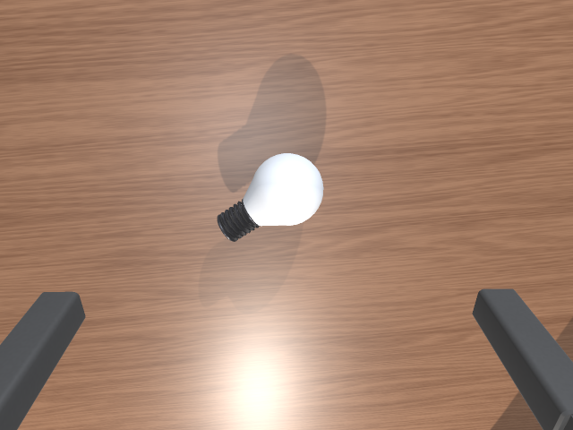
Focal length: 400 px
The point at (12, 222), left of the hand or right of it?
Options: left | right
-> left
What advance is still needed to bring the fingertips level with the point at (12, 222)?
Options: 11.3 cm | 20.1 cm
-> 11.3 cm
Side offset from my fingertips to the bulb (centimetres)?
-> left by 0.2 cm
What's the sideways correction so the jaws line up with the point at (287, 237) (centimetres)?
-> right by 0.4 cm
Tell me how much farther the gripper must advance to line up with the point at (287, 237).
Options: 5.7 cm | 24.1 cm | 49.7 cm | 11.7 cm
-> 11.7 cm
